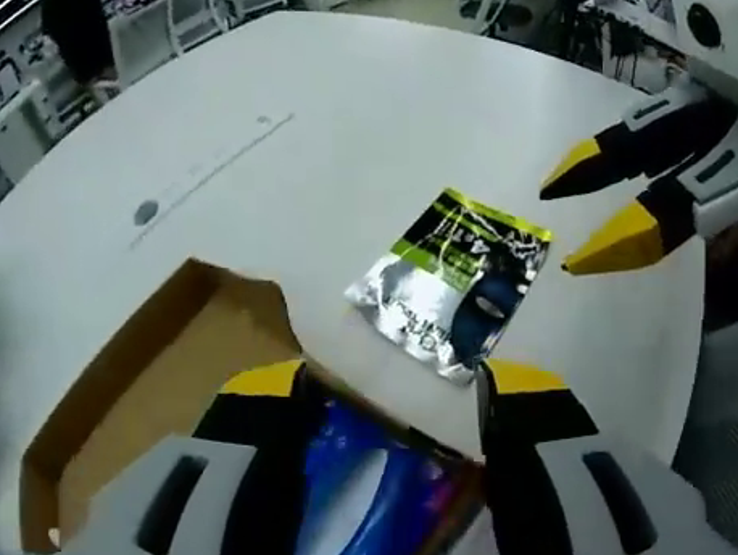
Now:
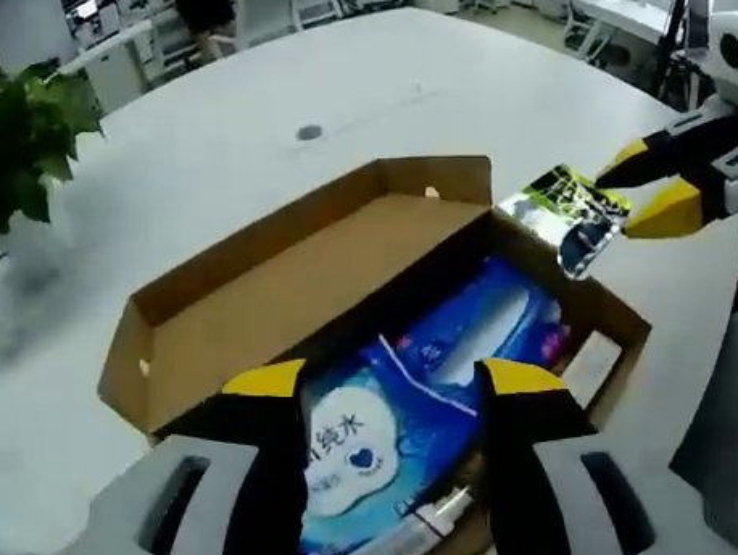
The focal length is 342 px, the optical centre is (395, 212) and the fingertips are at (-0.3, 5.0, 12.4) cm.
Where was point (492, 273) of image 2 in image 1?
[338, 426]
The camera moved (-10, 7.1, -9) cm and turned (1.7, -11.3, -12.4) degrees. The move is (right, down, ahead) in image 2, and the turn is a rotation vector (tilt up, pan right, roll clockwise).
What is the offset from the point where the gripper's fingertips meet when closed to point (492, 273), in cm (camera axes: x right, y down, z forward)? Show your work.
In image 1: (338, 426)
Lens distortion: too large to triangulate
Estimated depth ≈ 25.4 cm
Right of the camera ≈ 7.5 cm
Down from the camera ≈ 4.7 cm
Offset = (right, down, depth) − fingertips = (7.5, 4.7, 25.4) − (-0.3, 5.0, 12.4) = (7.8, -0.3, 13.0) cm
Between the fingers? no
